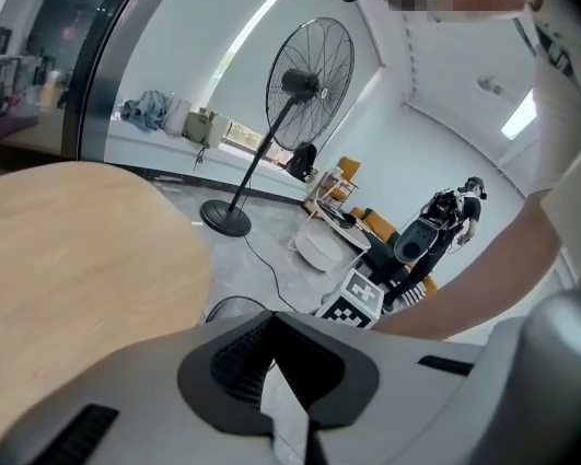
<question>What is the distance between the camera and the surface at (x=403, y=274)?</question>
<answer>2.06 m</answer>
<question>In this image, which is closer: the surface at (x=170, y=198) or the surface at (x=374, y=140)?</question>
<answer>the surface at (x=170, y=198)</answer>
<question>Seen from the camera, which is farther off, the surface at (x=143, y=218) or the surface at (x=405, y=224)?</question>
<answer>the surface at (x=405, y=224)</answer>
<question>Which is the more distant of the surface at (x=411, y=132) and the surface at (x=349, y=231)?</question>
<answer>the surface at (x=411, y=132)</answer>
